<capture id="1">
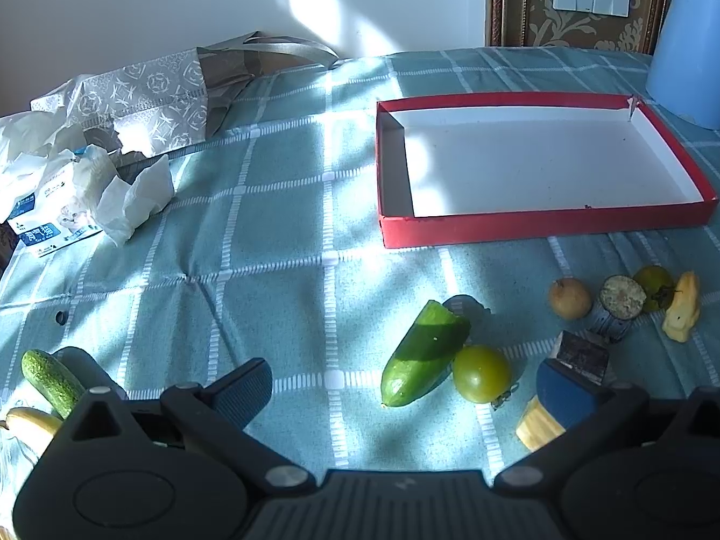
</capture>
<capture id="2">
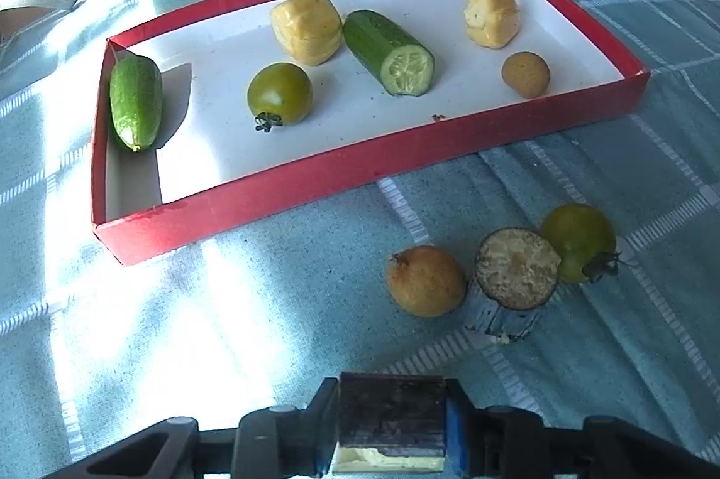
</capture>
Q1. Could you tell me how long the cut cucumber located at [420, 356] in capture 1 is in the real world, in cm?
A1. about 6.6cm

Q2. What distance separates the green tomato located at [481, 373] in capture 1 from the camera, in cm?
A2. about 21.8cm

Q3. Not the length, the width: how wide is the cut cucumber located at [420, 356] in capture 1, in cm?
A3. about 3.4cm

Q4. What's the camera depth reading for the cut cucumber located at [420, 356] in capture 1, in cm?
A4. about 22.5cm

